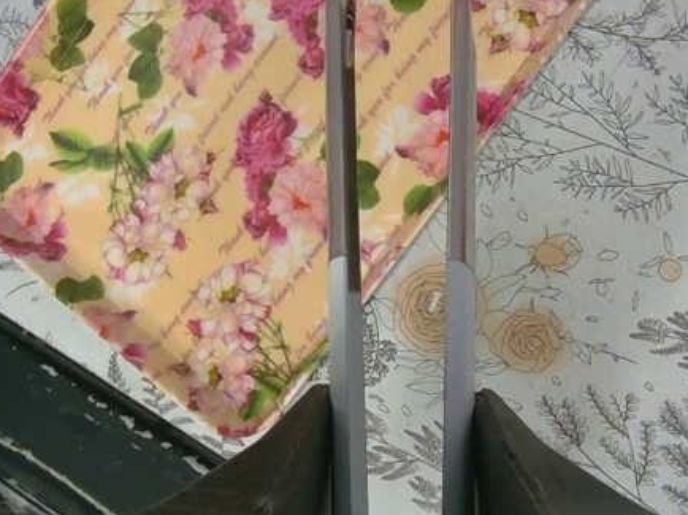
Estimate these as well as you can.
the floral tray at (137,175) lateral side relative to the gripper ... left
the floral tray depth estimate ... 32.5 cm
